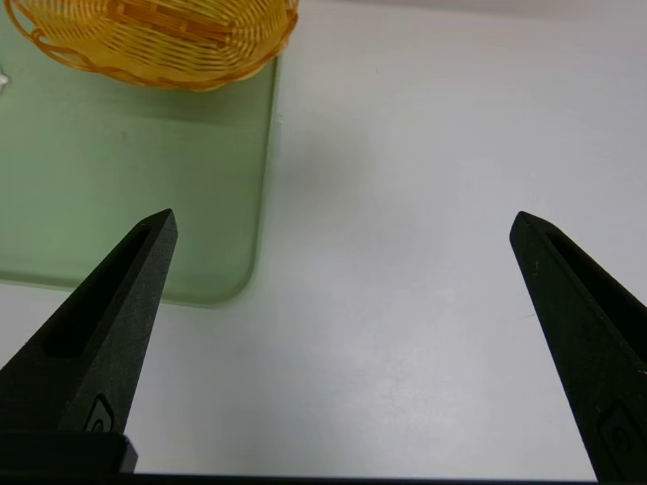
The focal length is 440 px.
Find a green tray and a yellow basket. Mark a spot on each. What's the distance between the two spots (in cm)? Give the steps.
Green tray: at (98, 150), depth ~ 31.6 cm
Yellow basket: at (191, 44), depth ~ 30.0 cm
Offset across the image ~ 10.0 cm
Depth offset = 31.6 - 30.0 = 1.6 cm
Distance = sqrt(offset across the image**2 + depth offset**2) = sqrt(10.0**2 + 1.6**2) = 10.1 cm
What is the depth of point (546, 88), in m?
0.31
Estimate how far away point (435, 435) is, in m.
0.31
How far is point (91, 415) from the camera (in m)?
0.07
